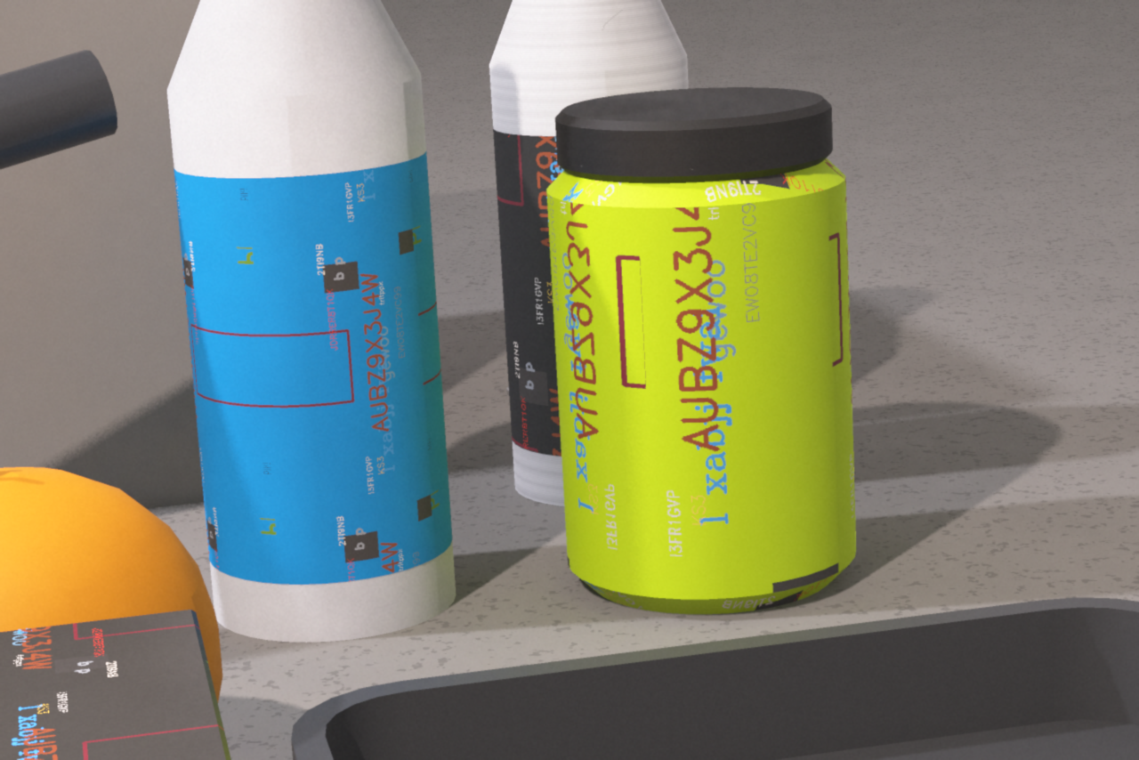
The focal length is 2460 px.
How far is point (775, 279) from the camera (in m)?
0.593
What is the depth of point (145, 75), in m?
0.710
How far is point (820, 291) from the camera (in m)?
0.603
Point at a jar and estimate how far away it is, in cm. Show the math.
Position in the image: (703, 347)
Endpoints: (693, 88), (709, 614)
Apparent size = sqrt((709 - 693)^2 + (614 - 88)^2) = 526 px
Real size ≈ 13.5 cm
Depth = focal length * real size / apparent size = 2460 * 13.5 / 526 = 63.1 cm
